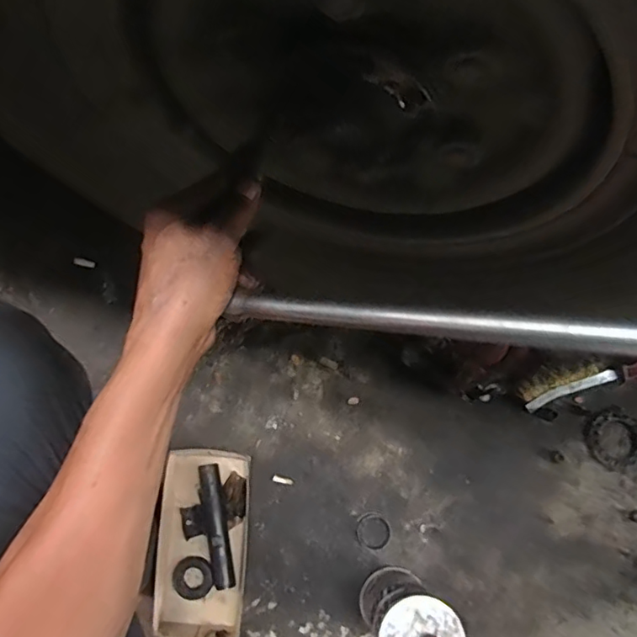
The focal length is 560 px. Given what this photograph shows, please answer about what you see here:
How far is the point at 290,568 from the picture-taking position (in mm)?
718

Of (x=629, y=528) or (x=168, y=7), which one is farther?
(x=629, y=528)

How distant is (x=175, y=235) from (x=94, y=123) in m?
0.199

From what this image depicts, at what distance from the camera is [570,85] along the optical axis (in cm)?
35.9

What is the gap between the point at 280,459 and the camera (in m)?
0.753

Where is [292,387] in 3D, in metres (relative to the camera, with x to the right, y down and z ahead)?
(-0.037, 0.096, 0.775)

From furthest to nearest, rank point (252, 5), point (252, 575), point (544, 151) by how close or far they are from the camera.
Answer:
point (252, 575) → point (544, 151) → point (252, 5)

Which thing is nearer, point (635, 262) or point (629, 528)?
point (635, 262)

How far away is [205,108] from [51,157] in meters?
0.142

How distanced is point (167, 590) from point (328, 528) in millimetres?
223

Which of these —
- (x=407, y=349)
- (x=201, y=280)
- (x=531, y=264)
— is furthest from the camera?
(x=407, y=349)

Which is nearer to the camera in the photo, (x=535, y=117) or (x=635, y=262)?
(x=535, y=117)

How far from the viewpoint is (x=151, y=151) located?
51.5 centimetres

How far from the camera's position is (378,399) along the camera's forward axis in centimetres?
77.6

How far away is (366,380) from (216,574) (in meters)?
0.320

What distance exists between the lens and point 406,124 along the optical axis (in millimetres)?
417

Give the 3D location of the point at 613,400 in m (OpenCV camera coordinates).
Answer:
(0.406, 0.114, 0.787)

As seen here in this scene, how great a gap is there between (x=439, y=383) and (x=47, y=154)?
1.768ft

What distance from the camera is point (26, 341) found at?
351 millimetres

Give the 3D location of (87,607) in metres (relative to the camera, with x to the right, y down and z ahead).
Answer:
(-0.129, 0.161, 0.300)

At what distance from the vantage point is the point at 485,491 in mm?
754

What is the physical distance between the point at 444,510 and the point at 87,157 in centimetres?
59.8

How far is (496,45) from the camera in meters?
0.361
